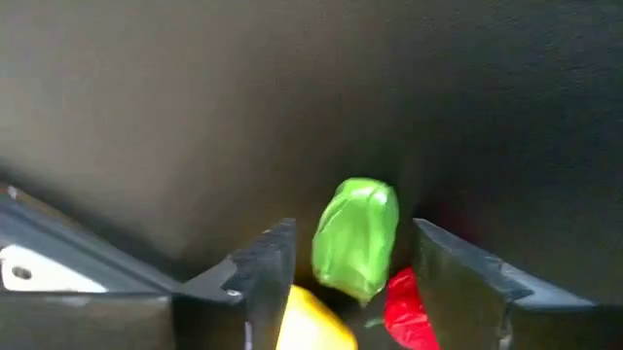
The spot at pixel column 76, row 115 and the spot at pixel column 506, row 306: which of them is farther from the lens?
spot at pixel column 76, row 115
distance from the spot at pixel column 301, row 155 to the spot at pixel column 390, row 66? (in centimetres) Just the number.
4.2
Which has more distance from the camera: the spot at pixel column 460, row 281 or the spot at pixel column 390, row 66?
spot at pixel column 390, row 66
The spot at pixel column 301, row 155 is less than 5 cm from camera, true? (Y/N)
N
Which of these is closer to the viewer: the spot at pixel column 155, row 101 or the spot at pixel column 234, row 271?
spot at pixel column 234, row 271
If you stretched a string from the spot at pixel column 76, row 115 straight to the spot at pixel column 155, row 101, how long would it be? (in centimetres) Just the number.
3.7
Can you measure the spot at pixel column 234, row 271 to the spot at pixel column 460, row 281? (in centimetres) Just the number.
4.8
